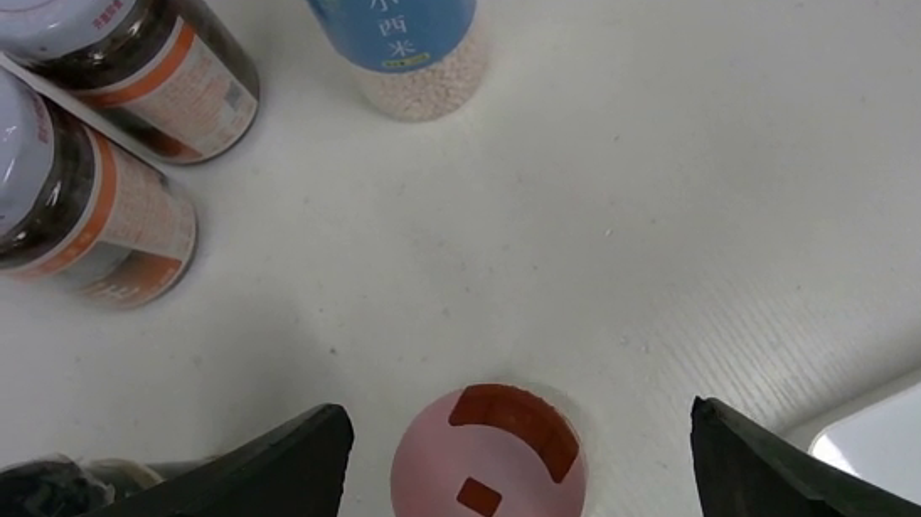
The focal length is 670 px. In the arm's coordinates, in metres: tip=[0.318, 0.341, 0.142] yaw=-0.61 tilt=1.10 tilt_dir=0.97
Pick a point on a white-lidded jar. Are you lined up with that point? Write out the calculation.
White-lidded jar: at (103, 21)
Where the gripper would land if it went straight down: (518, 415)
Error right in the picture ~ -0.128 m
Error up in the picture ~ 0.123 m
Picture right, in the arm's axes = (cos(yaw), sin(yaw)) = (cos(-0.61), sin(-0.61)) = (0.820, -0.573)
Picture up, in the arm's axes = (-sin(yaw), cos(yaw)) = (0.573, 0.820)
Move = error right * picture right + error up * picture up = -0.128 * (0.820, -0.573) + 0.123 * (0.573, 0.820) = (-0.034, 0.174) m
New position = tip + move = (0.318, 0.341) + (-0.034, 0.174) = (0.284, 0.515) m
Length of the move = sqrt((-0.034)**2 + 0.174**2) = 0.177 m
Lined up (within 0.02 m)? 0.177 >= 0.02, so no
